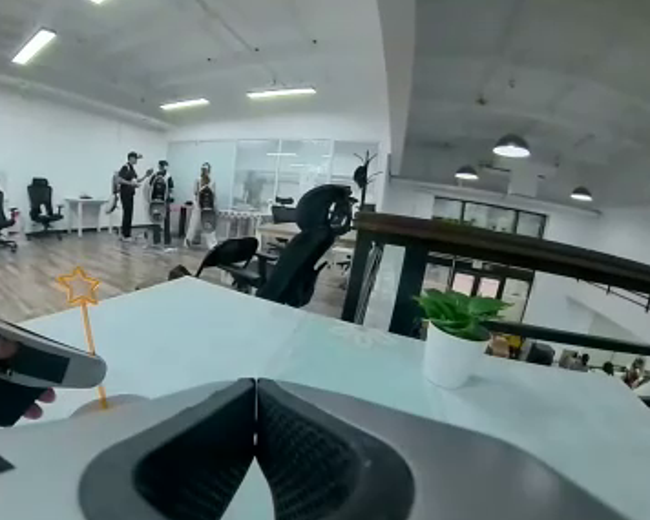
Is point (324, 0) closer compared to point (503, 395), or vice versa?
point (503, 395)

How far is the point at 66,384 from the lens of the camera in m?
0.131

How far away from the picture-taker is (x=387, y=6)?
1156mm

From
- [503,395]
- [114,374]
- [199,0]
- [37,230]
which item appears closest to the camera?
[114,374]

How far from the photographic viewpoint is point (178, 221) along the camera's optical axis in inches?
186.43

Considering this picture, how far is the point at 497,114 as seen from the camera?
4245mm

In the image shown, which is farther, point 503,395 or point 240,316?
point 240,316

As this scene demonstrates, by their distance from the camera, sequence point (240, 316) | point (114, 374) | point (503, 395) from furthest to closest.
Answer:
point (240, 316), point (503, 395), point (114, 374)

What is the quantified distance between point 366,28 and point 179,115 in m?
3.998

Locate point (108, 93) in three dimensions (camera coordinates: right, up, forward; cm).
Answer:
(-408.3, 329.9, 375.9)

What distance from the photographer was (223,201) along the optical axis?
4989 millimetres

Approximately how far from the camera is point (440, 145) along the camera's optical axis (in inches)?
235.92

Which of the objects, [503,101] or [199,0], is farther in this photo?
[503,101]

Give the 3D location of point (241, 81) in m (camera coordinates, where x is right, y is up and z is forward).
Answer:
(-1.451, 3.410, 4.437)

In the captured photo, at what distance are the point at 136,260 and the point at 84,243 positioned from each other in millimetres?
1490

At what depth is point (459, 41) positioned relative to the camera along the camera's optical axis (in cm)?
268.2

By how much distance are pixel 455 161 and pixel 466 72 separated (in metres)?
2.849

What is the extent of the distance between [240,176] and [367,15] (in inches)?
135.84

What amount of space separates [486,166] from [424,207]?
1666mm

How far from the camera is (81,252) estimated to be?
317.0cm

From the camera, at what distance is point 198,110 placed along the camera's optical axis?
190.46 inches

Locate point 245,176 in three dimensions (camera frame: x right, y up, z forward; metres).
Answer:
(-1.489, 1.621, 4.954)

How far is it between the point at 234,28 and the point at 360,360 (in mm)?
4306
